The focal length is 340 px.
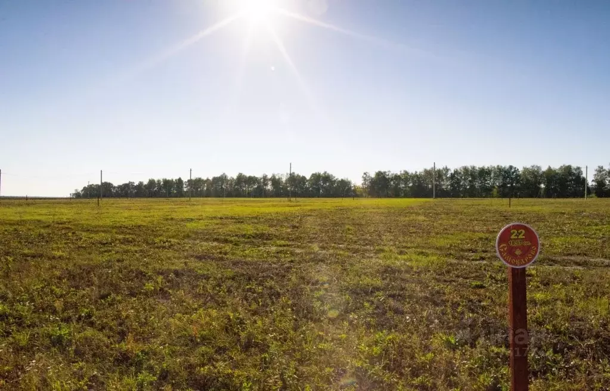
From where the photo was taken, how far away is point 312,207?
56.8 m

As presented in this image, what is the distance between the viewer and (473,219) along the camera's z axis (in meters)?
31.1

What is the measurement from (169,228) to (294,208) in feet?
99.7

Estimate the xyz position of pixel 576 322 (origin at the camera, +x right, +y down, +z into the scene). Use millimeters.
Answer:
(5919, 2764, 7344)

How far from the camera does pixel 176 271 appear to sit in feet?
40.3

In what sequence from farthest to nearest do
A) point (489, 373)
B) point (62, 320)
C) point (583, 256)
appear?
point (583, 256) → point (62, 320) → point (489, 373)

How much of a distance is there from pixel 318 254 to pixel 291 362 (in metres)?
9.36

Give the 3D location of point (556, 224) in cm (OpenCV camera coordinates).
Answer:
(1917, 220, 2564)

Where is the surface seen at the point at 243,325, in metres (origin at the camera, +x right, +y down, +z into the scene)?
(-1.40, 2.98, 7.70)

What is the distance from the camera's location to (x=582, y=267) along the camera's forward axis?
12.6 m

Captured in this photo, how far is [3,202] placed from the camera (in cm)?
7706

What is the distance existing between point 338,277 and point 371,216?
25026mm

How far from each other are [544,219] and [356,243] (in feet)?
71.0

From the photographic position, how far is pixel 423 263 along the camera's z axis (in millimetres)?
13375

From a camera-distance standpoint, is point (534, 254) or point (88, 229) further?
point (88, 229)

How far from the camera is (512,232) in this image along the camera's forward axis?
4176mm

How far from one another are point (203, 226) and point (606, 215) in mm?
36658

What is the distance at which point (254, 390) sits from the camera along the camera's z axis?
5461 mm

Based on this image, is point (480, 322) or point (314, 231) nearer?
point (480, 322)

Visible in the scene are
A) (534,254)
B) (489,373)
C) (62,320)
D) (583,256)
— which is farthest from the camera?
(583,256)

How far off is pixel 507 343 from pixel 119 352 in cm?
764

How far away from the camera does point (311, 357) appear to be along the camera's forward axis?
629cm

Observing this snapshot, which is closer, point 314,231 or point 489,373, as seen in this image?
point 489,373
